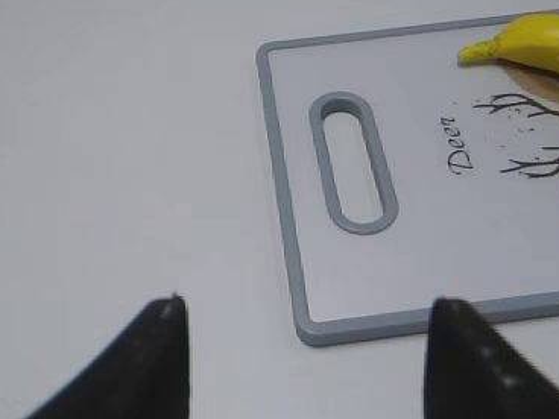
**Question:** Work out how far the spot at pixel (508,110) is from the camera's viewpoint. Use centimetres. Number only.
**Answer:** 45.8

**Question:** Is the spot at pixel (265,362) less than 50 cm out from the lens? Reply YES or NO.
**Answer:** YES

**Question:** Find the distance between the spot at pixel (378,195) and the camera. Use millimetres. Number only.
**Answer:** 427

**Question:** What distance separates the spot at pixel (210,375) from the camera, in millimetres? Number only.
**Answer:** 373

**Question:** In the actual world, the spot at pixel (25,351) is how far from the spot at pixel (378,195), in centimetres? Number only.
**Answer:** 20.6

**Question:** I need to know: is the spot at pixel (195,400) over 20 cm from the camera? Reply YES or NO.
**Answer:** YES

